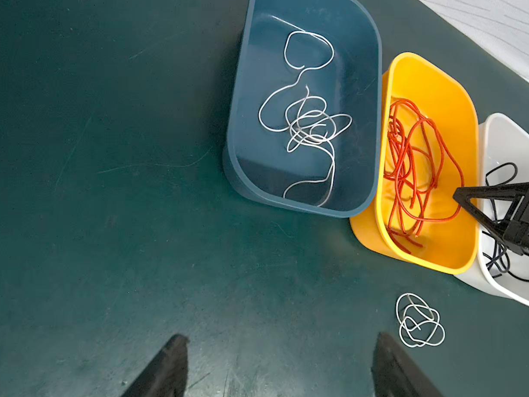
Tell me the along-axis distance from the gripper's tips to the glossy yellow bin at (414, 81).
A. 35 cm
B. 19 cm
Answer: A
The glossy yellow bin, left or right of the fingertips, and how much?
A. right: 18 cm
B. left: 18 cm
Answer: A
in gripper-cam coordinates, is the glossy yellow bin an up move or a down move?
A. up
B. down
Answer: A
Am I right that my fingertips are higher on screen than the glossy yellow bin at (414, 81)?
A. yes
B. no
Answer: B
